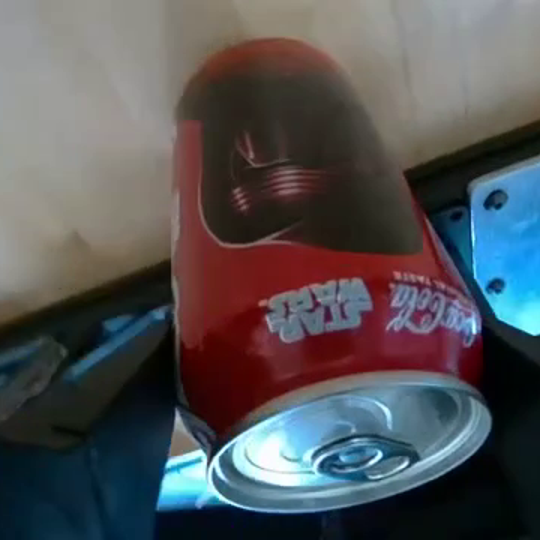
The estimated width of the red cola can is 5 cm.
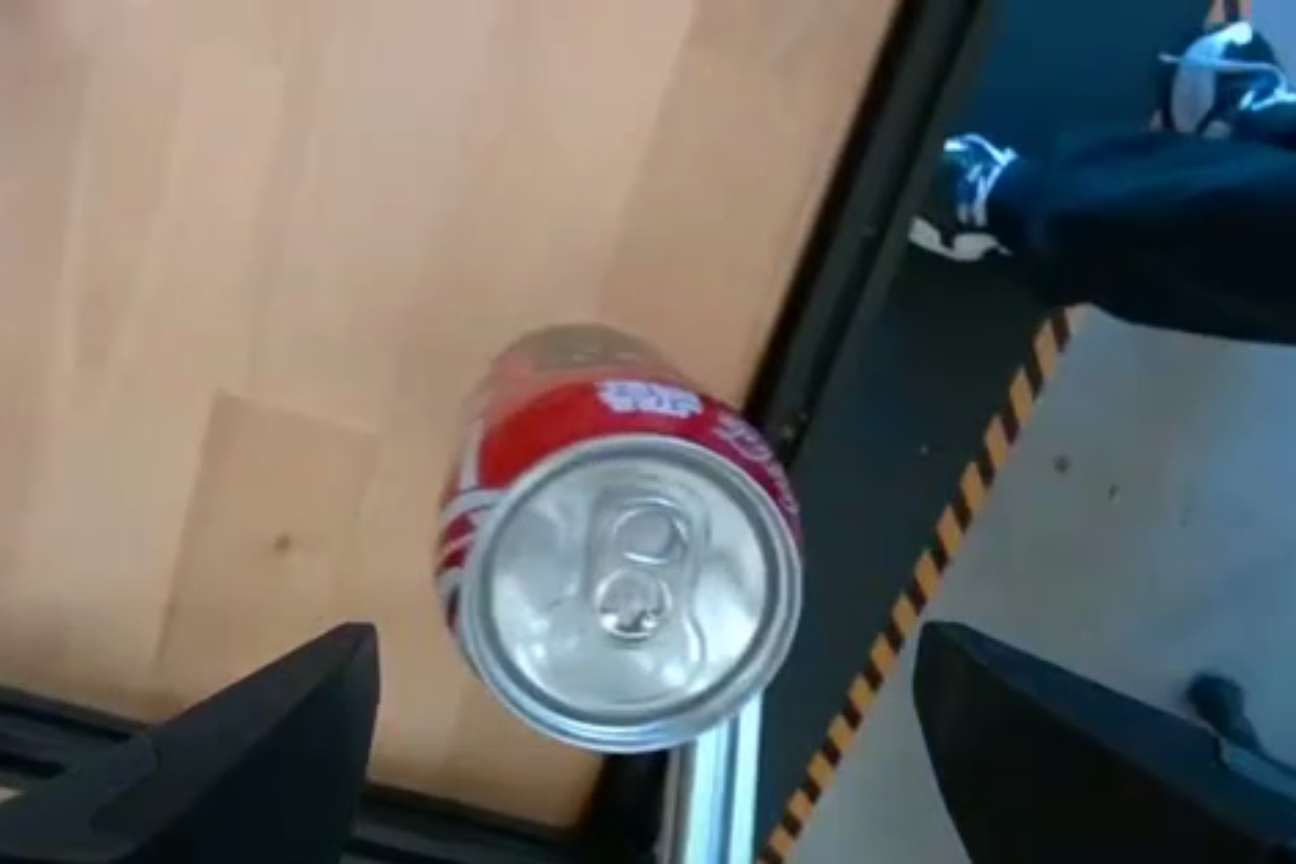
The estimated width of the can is 6 cm.
